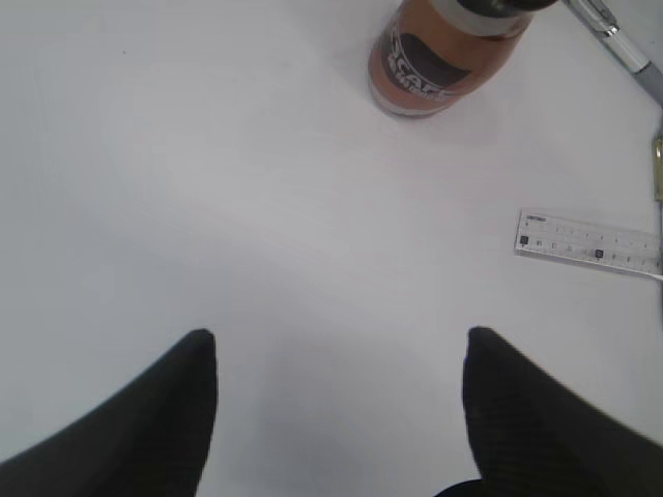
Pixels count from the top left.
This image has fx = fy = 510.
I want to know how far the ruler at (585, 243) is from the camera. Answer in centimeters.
About 33.3 centimeters
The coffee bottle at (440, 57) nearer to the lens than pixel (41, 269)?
Yes
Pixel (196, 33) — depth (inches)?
About 11.6 inches
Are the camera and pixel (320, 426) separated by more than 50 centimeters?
No
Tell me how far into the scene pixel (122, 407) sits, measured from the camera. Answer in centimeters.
About 8.4 centimeters
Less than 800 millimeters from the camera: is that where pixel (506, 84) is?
Yes
